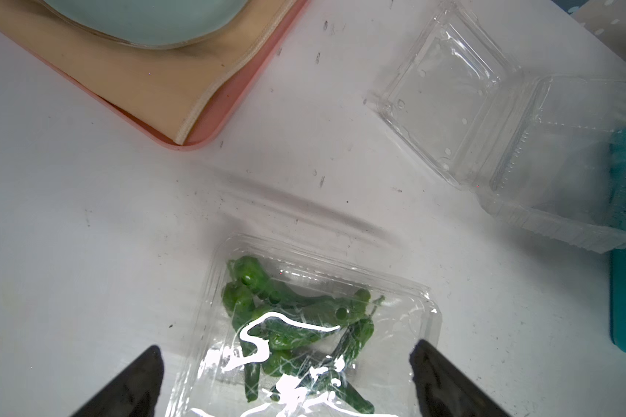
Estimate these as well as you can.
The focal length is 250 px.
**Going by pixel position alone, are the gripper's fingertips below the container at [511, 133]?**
yes

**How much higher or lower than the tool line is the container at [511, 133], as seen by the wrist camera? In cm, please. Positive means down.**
-3.5

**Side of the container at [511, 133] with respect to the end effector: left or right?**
right

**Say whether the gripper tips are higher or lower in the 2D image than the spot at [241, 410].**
higher

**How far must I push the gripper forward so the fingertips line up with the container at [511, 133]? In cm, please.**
25.2

